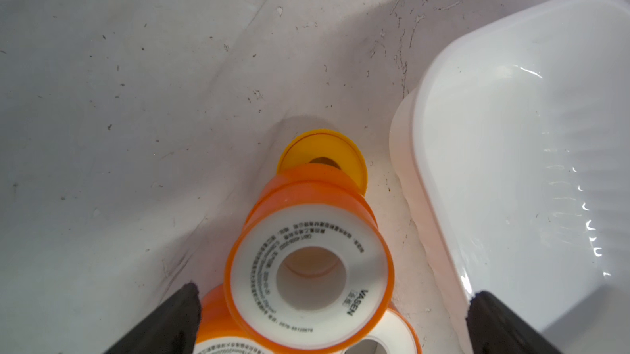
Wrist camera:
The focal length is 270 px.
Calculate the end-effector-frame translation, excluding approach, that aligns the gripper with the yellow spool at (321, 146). Left by 0.013 metres; up by 0.018 metres
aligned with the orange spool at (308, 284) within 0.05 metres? Yes
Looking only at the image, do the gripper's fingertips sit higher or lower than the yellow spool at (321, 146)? Lower
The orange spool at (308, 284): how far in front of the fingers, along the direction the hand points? Approximately 0.024 metres
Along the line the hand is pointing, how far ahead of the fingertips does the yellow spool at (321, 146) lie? Approximately 0.087 metres
